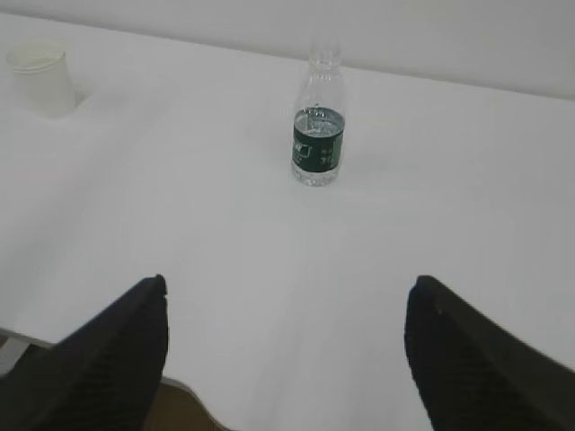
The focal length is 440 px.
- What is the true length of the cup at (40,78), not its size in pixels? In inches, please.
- 4.6 in.
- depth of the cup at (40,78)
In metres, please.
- 0.585 m.
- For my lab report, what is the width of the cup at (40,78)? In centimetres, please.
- 6.6 cm.
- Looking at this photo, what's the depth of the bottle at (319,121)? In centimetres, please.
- 47.4 cm.
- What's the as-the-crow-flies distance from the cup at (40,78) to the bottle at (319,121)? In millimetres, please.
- 383 mm.
